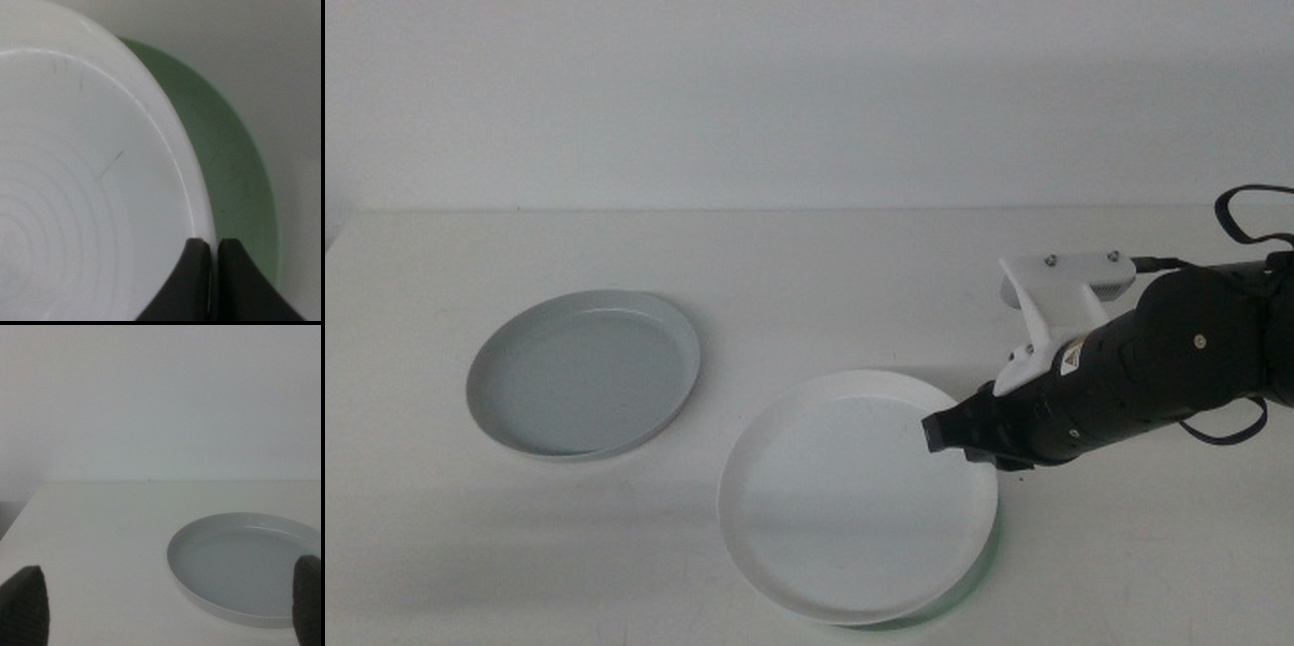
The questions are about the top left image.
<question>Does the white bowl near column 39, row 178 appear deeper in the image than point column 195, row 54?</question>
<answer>no</answer>
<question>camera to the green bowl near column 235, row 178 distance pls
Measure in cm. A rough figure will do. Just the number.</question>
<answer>17</answer>
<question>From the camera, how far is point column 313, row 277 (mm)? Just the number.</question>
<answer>159</answer>
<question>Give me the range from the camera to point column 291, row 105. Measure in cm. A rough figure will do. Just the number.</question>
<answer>17</answer>
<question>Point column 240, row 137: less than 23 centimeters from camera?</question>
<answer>yes</answer>
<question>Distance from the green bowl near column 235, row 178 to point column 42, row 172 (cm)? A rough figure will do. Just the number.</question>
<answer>8</answer>
